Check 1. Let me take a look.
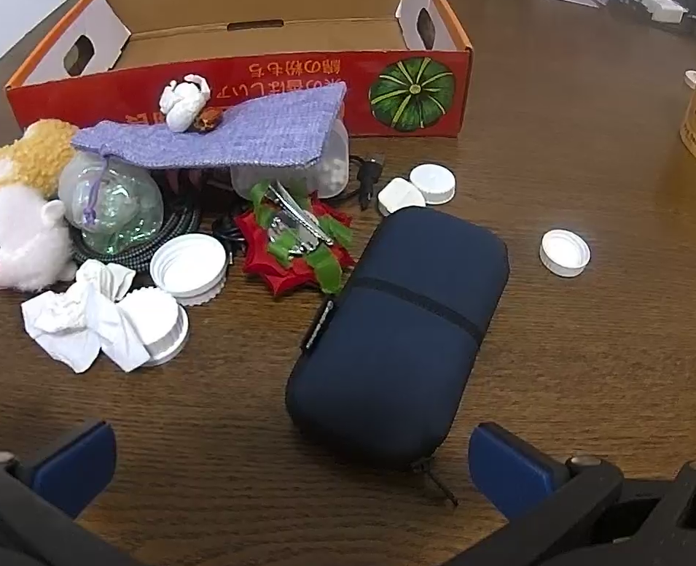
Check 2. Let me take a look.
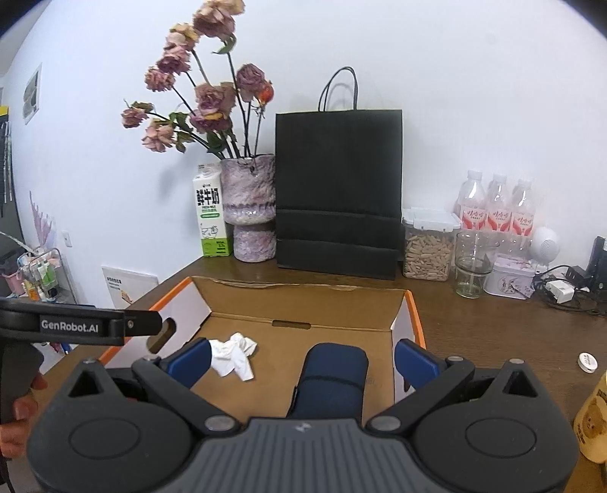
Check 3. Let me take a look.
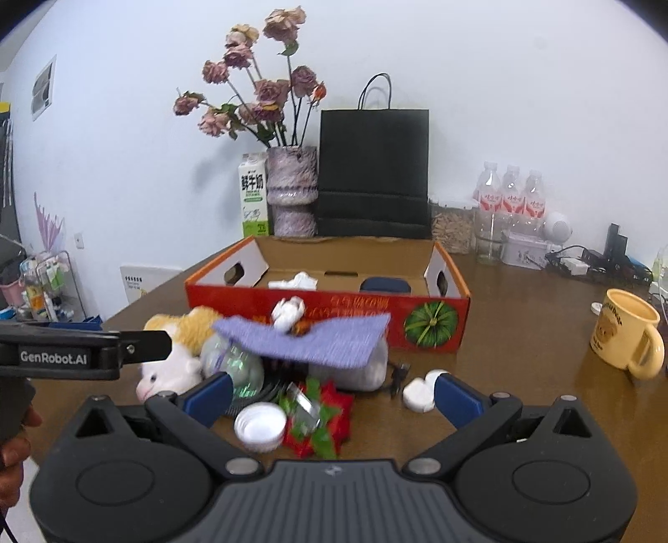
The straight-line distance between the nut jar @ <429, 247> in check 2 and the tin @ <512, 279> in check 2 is 0.186 m.
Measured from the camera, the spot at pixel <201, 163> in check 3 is 0.864 m away.
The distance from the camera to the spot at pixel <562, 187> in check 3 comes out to 0.607 m.
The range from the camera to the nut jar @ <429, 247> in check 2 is 0.500 m.
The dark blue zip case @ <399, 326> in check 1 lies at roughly 0.238 m from the camera.
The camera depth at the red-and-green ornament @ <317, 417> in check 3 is 0.210 m.
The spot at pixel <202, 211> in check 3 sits 0.934 m from the camera.
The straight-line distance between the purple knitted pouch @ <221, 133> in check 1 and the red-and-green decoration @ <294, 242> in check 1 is 0.073 m.
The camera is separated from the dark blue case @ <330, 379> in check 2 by 0.274 m.
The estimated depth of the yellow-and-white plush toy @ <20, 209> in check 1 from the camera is 0.264 m.
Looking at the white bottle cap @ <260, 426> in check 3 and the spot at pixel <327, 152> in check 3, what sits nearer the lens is the white bottle cap @ <260, 426> in check 3.
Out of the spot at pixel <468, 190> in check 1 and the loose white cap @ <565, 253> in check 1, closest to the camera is the loose white cap @ <565, 253> in check 1.
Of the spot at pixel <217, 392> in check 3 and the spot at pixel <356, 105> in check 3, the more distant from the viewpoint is the spot at pixel <356, 105> in check 3.
